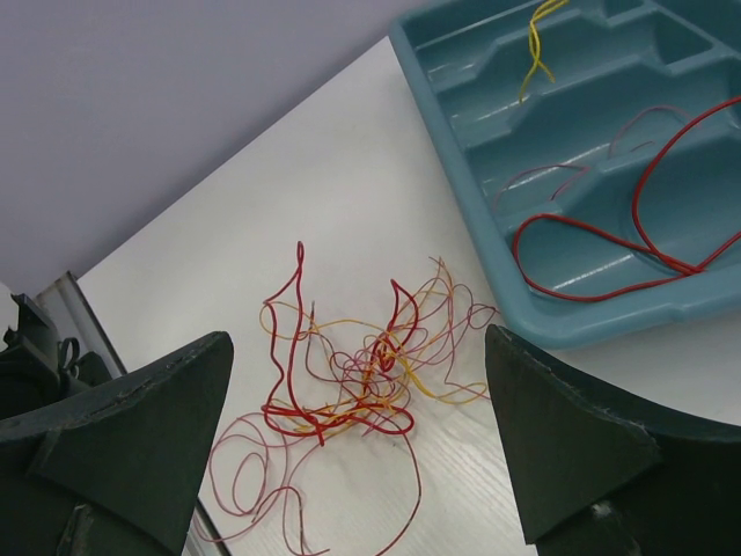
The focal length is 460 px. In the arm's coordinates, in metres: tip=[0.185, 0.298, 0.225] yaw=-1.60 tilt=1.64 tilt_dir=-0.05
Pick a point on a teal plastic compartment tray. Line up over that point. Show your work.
Teal plastic compartment tray: at (639, 66)
Going straight down, the gripper lands at: (470, 521)
Offset right in the picture ≈ 0.220 m
Offset up in the picture ≈ 0.327 m
Picture right, in the arm's axes = (cos(yaw), sin(yaw)) = (cos(-1.60), sin(-1.60)) = (-0.029, -1.000)
Picture up, in the arm's axes = (-sin(yaw), cos(yaw)) = (1.000, -0.029)
Move = offset right · picture right + offset up · picture up = 0.220 · (-0.029, -1.000) + 0.327 · (1.000, -0.029) = (0.321, -0.229) m
Goal = tip + move = (0.185, 0.298) + (0.321, -0.229) = (0.506, 0.069) m
Length of the move = √(0.321² + (-0.229)²) = 0.394 m
Lined up before the move (within 0.02 m)? 0.394 ≥ 0.02, so no
